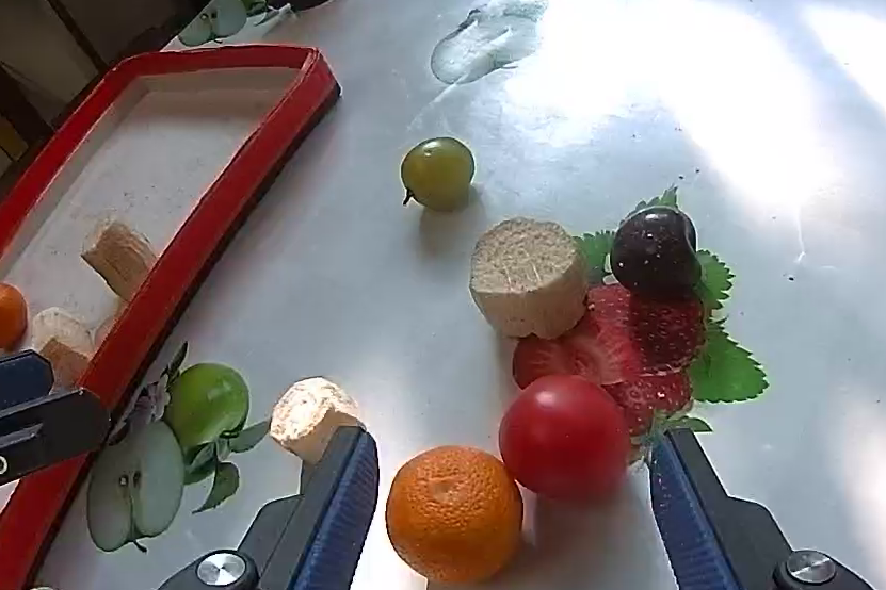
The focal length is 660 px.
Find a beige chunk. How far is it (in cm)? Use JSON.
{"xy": [527, 276], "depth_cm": 18.2}
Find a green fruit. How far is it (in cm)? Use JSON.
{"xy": [437, 173], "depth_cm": 23.7}
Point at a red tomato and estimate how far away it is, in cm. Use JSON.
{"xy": [564, 435], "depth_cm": 15.2}
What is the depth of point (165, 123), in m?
0.37
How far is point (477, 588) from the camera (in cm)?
15.9
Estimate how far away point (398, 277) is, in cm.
23.7
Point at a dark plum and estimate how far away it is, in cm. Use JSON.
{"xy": [654, 250], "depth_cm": 18.2}
